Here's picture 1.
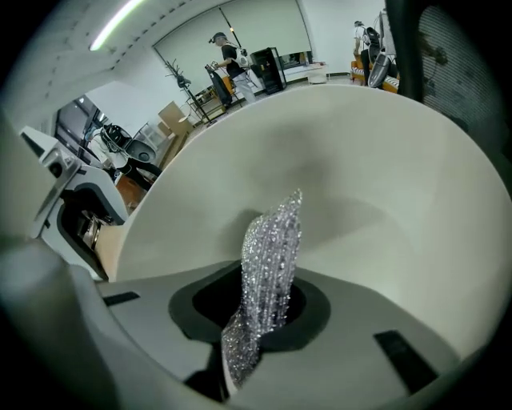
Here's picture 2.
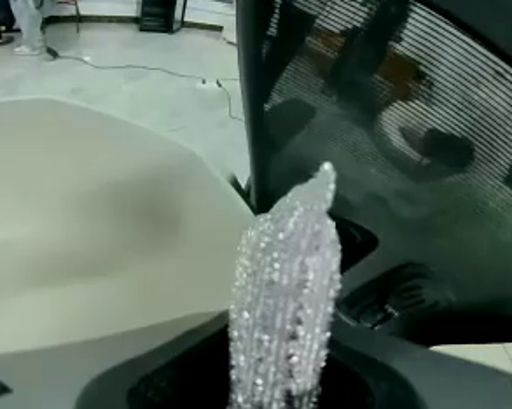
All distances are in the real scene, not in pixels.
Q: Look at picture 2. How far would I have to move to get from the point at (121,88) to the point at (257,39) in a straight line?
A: 203.5 centimeters
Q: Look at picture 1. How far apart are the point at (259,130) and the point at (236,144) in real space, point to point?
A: 2.3 centimeters
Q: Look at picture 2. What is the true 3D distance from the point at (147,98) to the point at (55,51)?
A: 118.5 centimeters
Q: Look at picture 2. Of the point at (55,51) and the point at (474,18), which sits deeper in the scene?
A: the point at (55,51)
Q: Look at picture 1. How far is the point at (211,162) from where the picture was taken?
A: 10.0 centimeters
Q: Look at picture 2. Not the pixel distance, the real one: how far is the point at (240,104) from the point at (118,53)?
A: 134.1 centimeters
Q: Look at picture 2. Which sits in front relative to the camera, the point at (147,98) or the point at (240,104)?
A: the point at (147,98)
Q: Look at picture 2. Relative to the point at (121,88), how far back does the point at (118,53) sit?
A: 35.6 centimeters
